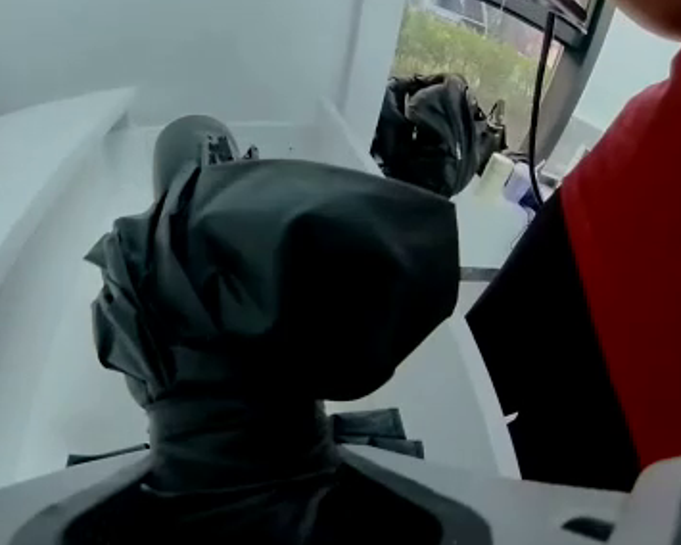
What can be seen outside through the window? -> Green vegetation is visible outside through the window.
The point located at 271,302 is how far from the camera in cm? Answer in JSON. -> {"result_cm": 8.1}
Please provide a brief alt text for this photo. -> Dark bundled material above a white surface
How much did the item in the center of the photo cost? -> The photo does not show what the item cost, so its price cannot be determined.
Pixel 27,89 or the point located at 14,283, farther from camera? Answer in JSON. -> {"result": "pixel 27,89"}
